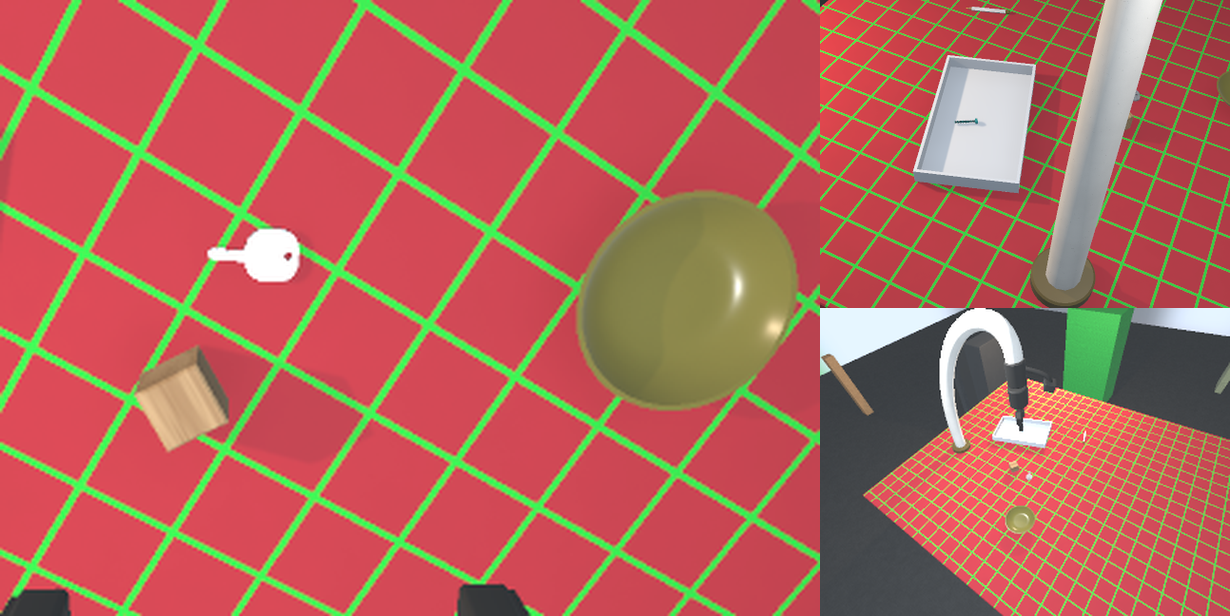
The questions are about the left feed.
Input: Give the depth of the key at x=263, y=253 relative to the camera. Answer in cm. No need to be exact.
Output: About 41 cm from the camera.
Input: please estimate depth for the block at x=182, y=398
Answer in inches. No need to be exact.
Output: 15 in, roughly.
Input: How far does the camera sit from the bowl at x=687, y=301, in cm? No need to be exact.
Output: I'd estimate 46 cm.
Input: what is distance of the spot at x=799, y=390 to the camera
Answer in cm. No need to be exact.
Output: 50 cm.
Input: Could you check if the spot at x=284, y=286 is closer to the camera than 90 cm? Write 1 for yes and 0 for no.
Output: 1
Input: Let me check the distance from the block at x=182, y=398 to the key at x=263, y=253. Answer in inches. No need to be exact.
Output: I'd say 3 in.
